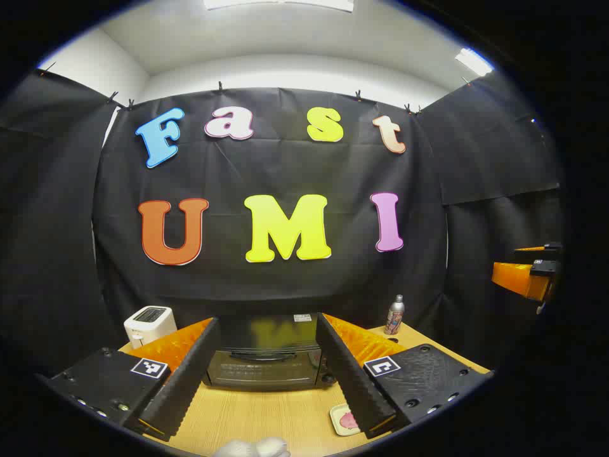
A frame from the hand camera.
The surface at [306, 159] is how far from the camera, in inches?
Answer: ~33.2 in.
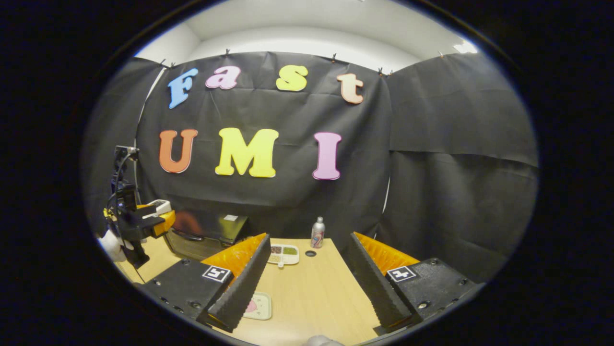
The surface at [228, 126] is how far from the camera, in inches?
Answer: ~29.3 in.
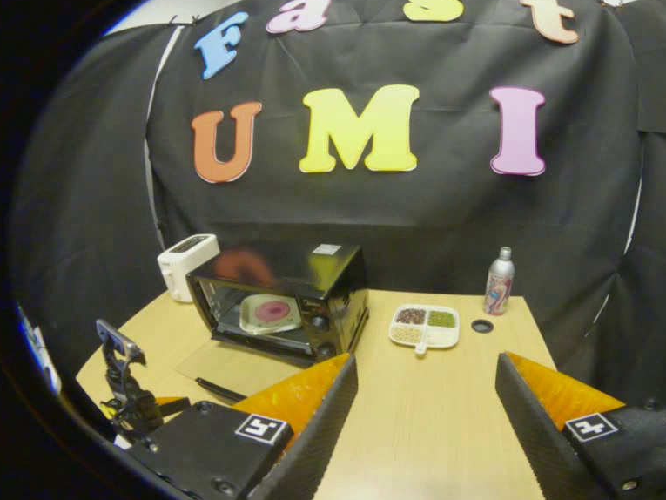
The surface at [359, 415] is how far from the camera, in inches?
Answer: ~15.3 in.
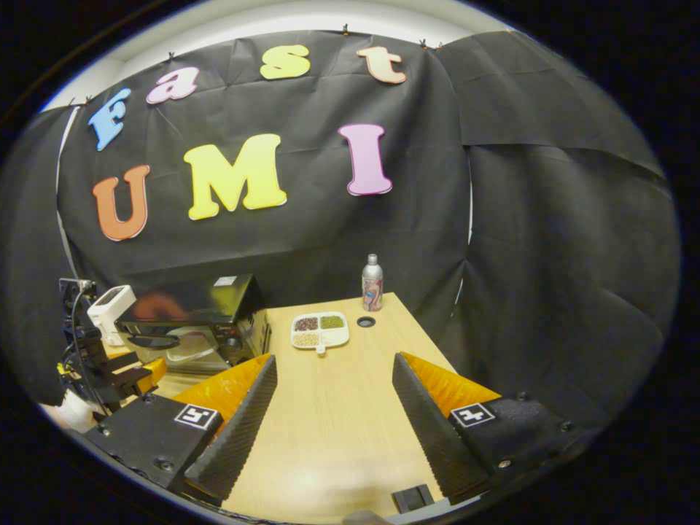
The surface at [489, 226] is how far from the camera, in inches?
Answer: ~30.2 in.
